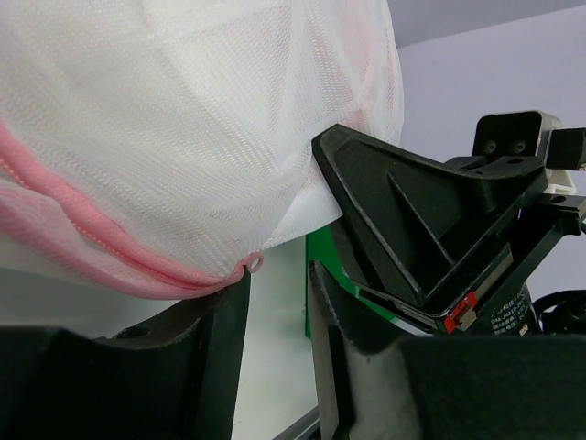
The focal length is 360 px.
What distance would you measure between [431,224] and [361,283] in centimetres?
4.3

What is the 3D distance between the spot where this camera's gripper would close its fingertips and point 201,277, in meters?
0.054

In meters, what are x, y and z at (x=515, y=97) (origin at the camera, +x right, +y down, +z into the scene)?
(0.449, -0.251, 0.713)

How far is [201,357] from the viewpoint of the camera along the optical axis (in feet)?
0.266

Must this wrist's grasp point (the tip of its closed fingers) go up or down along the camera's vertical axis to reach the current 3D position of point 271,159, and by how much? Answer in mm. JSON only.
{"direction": "up", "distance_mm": 36}

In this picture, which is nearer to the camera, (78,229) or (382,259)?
(78,229)

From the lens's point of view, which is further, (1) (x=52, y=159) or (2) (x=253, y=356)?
(2) (x=253, y=356)

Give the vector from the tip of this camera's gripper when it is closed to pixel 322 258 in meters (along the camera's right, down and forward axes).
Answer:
(0.040, 0.021, 0.241)

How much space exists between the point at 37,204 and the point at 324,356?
72 millimetres

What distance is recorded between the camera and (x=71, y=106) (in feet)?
0.241

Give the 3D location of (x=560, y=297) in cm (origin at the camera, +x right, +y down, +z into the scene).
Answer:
(15.7, 4.4, 20.7)

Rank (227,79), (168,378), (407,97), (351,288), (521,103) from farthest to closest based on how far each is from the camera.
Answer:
(407,97), (521,103), (351,288), (227,79), (168,378)

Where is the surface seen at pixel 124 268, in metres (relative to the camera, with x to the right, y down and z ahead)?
(-0.039, 0.011, 0.085)

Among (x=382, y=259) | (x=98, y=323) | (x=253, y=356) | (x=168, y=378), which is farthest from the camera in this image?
(x=253, y=356)

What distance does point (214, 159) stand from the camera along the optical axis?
93 millimetres

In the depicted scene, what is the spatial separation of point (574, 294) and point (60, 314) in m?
0.273

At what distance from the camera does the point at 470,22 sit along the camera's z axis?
0.742 metres

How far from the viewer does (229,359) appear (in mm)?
114

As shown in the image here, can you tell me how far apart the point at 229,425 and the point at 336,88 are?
11.8cm

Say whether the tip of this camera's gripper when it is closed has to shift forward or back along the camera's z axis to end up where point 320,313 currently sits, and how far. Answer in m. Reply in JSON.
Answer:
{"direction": "back", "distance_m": 0.046}

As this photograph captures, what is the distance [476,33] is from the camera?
76.5 cm

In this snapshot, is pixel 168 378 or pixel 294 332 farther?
pixel 294 332

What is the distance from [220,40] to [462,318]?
5.25 inches

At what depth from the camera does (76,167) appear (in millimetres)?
74

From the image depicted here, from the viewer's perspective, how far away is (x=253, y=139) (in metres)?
0.099

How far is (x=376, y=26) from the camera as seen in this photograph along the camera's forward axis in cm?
14.6

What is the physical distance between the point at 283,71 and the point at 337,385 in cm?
8.5
